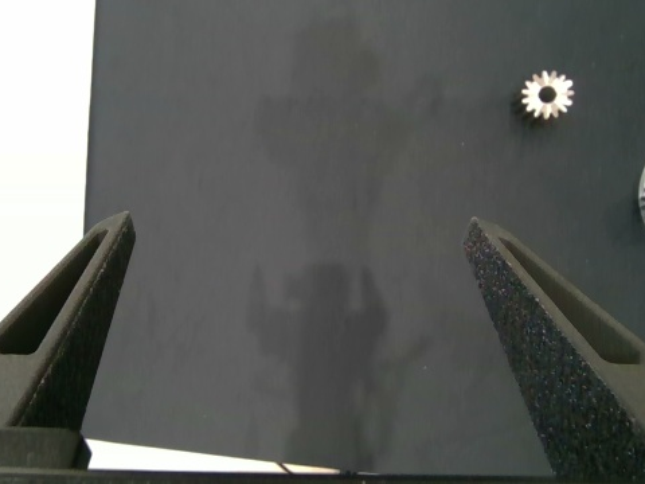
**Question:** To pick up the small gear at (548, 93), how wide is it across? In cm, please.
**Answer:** 4.1

